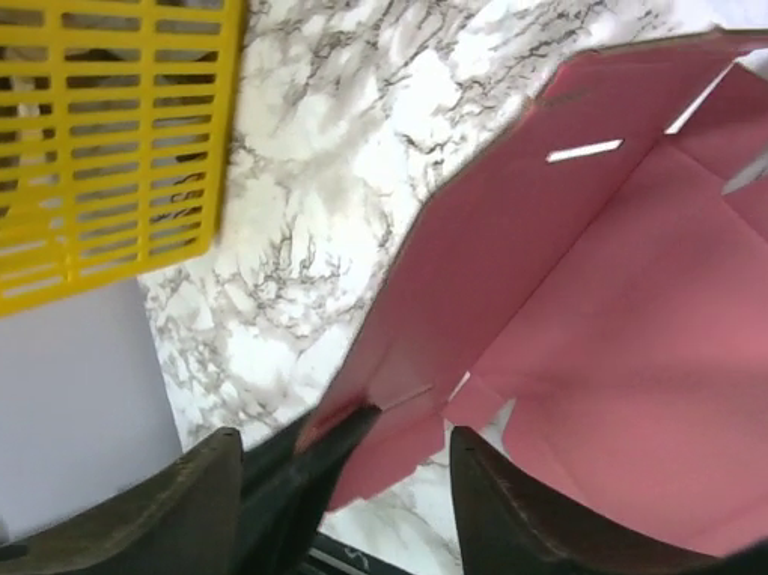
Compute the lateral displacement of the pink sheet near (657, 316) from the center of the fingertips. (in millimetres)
105 millimetres right.
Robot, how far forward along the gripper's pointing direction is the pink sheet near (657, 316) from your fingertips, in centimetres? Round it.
6 centimetres.
